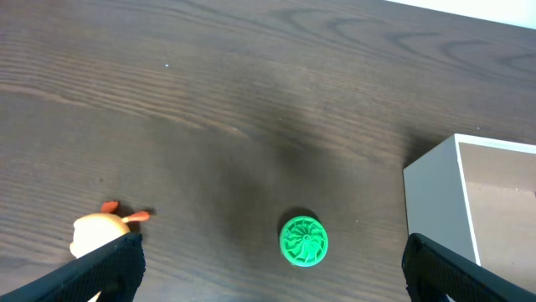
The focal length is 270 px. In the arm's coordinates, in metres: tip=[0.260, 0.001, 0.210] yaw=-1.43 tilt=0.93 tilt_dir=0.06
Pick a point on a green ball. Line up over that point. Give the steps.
Green ball: at (304, 235)
Going straight down, the gripper lands at: (247, 274)
Gap right in the picture: about 0.058 m
Gap up in the picture: about 0.038 m
Picture right, in the arm's axes = (cos(yaw), sin(yaw)) = (cos(-1.43), sin(-1.43)) = (0.140, -0.990)
Picture up, in the arm's axes = (-sin(yaw), cos(yaw)) = (0.990, 0.140)
Move = gap right * picture right + gap up * picture up = 0.058 * (0.140, -0.990) + 0.038 * (0.990, 0.140) = (0.046, -0.052) m
Target = tip + move = (0.260, 0.001) + (0.046, -0.052) = (0.306, -0.051) m
Length of the move = sqrt(0.046^2 + (-0.052)^2) = 0.069 m
Lined up already (within 0.02 m)? 0.069 >= 0.02, so no
